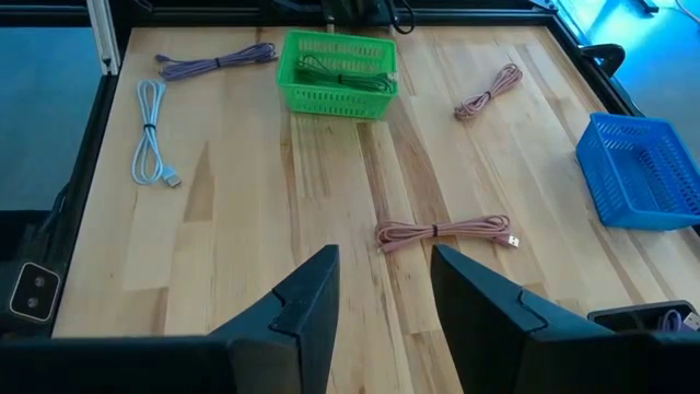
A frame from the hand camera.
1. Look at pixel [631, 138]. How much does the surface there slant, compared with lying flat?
84 deg
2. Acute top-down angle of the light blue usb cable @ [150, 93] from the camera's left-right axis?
70 deg
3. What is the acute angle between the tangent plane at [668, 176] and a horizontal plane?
74 deg
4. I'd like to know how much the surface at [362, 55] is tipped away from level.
75 deg
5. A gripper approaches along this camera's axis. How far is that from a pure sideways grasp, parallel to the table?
58 deg
